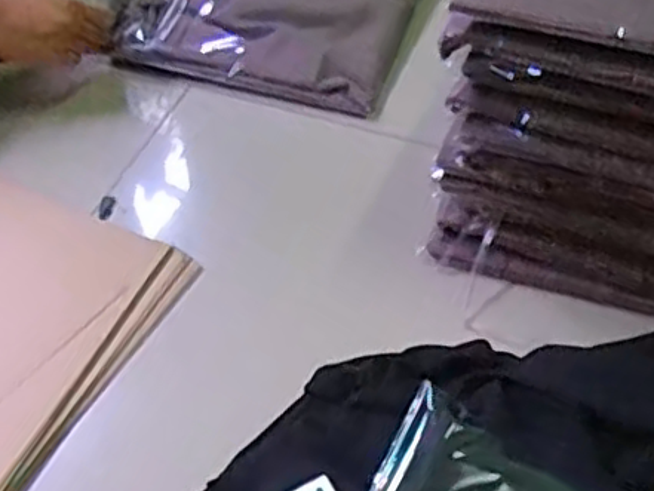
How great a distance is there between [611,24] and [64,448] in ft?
1.46

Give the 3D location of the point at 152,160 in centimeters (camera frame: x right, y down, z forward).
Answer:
(-14.8, -7.1, 76.2)

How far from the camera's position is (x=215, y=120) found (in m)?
0.78

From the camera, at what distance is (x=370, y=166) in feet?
2.48

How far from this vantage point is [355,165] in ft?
2.49

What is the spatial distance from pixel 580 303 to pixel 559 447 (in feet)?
0.56

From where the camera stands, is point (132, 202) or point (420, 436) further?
point (132, 202)

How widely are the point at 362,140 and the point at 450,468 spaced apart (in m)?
0.35

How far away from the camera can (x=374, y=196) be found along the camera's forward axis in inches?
29.15

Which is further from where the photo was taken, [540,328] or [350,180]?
[350,180]

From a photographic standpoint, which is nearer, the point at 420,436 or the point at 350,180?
the point at 420,436

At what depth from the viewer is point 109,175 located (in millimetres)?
759

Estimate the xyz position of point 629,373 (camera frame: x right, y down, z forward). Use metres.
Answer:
(0.207, 0.087, 0.584)

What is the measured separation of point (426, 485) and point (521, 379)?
0.365ft

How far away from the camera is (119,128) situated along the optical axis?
31.01 inches

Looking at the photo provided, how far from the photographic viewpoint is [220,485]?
0.55 m

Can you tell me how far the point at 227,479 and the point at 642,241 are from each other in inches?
13.13

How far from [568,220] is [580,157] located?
0.06 meters

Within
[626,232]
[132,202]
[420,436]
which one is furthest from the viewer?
[132,202]

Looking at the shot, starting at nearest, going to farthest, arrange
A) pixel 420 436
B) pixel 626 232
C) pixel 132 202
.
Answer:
pixel 420 436, pixel 626 232, pixel 132 202

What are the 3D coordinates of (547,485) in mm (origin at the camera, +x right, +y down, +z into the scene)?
(132, 143, 508)

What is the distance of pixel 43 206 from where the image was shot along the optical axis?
74.0 centimetres

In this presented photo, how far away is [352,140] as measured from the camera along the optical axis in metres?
0.77
